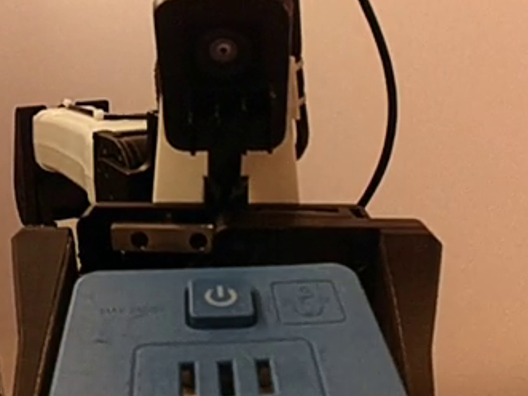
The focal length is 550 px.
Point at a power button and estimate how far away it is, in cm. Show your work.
Position in the image: (216, 300)
Edge pixels: (188, 304), (253, 301)
Size in the image = sqrt((253 - 188)^2 + (304 - 301)^2) = 65 px
Real size: about 1.2 cm
Distance from the camera = focal length * real size / size in the image = 550 * 1.2 / 65 = 10.2 cm
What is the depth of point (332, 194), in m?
0.716
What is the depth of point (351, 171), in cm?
70.9
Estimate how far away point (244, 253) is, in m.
0.174
